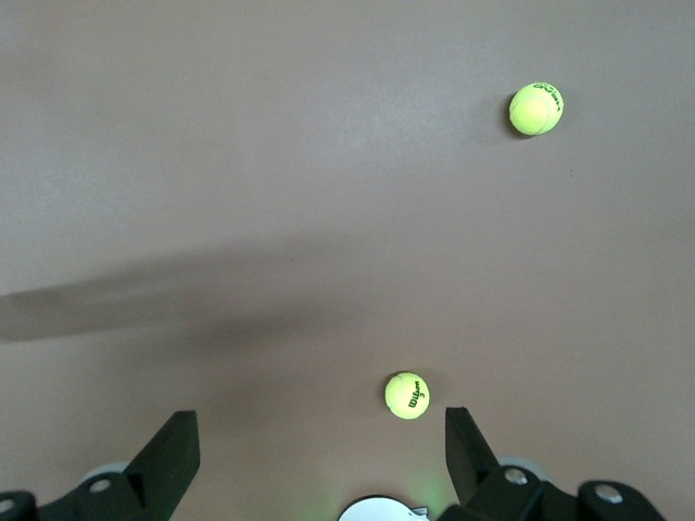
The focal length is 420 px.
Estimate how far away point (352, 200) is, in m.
0.623
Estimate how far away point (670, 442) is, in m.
0.711
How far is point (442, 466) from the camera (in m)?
0.720
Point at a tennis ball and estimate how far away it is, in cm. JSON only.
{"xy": [536, 105], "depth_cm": 54.3}
